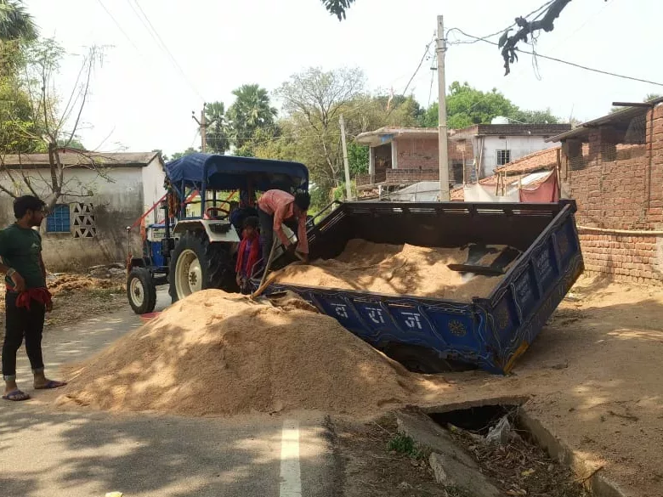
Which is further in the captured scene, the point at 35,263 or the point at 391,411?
the point at 35,263

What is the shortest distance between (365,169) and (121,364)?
40275mm

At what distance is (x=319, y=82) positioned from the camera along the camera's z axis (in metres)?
44.9

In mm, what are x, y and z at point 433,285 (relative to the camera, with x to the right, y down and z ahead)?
(1123, 404, 6913)

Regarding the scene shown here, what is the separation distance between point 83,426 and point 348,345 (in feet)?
7.28

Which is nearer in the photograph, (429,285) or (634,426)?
(634,426)

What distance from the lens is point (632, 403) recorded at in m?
4.45

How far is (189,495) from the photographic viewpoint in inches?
135

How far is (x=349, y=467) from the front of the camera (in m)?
3.80

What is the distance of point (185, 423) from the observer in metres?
4.69

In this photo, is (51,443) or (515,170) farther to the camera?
(515,170)

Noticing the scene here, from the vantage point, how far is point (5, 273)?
5509 mm

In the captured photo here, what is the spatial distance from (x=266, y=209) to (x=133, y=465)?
435 centimetres

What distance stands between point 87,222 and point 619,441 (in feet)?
56.1

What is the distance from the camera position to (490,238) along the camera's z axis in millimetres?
7410

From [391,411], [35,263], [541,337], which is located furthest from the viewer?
[541,337]

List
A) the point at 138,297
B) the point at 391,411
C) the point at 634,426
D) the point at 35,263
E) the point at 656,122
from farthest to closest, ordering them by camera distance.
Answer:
the point at 138,297, the point at 656,122, the point at 35,263, the point at 391,411, the point at 634,426

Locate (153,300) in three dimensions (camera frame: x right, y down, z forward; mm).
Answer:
(-2927, 854, 10495)

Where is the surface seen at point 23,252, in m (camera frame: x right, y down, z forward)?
(-2.70, 0.04, 5.63)

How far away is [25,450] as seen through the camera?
417 cm

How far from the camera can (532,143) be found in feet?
116

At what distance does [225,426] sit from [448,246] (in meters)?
4.15

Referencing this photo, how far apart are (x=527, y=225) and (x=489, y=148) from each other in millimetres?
29173
